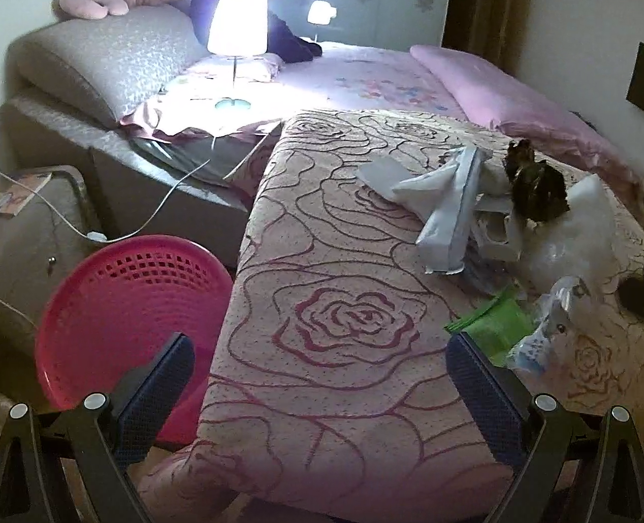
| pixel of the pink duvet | (512,111) |
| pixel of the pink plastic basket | (126,314) |
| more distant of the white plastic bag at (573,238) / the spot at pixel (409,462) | white plastic bag at (573,238) |
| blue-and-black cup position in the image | not in frame |
